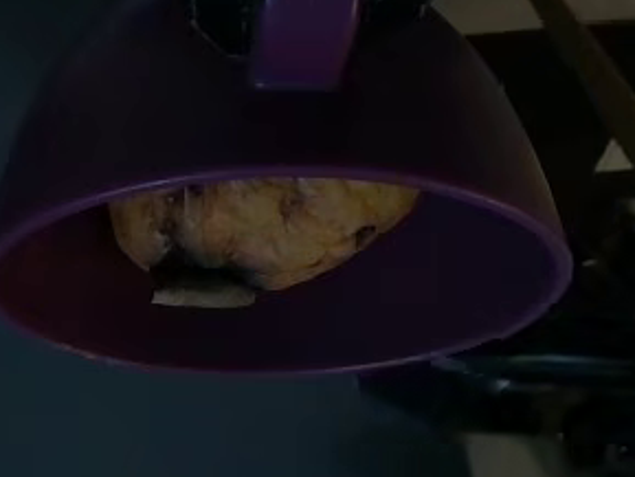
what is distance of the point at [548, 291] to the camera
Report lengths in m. 0.150 m
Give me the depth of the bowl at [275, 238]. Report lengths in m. 0.153 m
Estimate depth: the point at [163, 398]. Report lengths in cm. 40.2 cm
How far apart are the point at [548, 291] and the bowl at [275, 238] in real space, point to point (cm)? 4.6 cm
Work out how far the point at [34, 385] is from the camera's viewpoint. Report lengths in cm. 40.2 cm
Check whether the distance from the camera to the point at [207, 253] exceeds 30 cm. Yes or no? No
